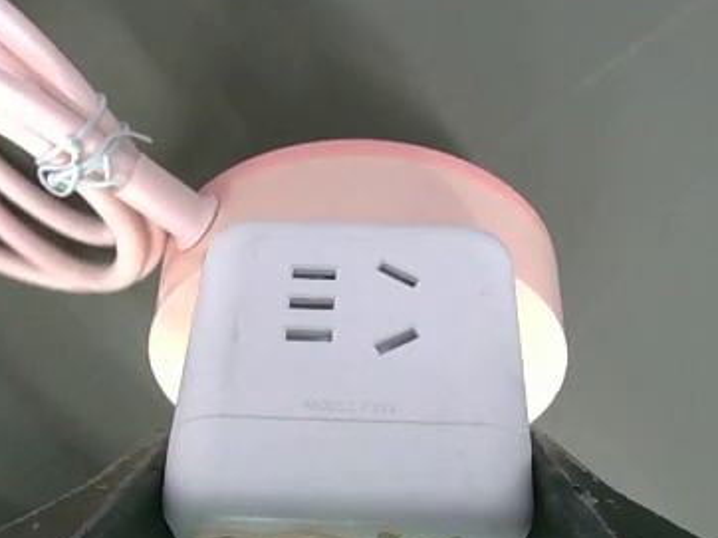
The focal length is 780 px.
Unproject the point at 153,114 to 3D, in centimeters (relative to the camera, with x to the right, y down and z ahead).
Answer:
(-5.7, -4.3, 22.0)

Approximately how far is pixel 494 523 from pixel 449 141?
0.131m

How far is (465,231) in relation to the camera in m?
0.142

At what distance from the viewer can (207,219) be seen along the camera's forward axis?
0.173 metres

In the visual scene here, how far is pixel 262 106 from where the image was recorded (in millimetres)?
218

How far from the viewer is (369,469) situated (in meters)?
0.112

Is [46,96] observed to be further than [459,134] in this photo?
No

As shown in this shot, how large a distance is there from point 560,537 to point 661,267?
0.478 feet

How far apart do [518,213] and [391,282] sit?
0.058 m

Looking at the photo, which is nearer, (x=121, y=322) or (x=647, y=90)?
(x=647, y=90)

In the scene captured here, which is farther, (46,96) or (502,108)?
(502,108)

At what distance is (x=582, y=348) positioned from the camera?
0.773ft

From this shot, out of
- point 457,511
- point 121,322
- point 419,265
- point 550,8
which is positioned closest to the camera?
point 457,511

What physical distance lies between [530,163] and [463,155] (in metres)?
0.019

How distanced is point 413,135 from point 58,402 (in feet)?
0.463

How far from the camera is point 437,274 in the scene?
13.5 centimetres

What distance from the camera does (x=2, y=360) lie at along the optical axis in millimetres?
246

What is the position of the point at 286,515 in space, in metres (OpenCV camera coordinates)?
(-0.010, 0.035, 0.109)

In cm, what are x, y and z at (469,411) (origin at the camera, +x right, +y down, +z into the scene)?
(1.7, 2.2, 11.8)

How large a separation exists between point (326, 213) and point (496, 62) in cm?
7.8

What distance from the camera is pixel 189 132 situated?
0.727ft

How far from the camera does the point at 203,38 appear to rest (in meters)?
0.214

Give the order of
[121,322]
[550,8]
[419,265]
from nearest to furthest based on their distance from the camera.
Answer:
[419,265]
[550,8]
[121,322]
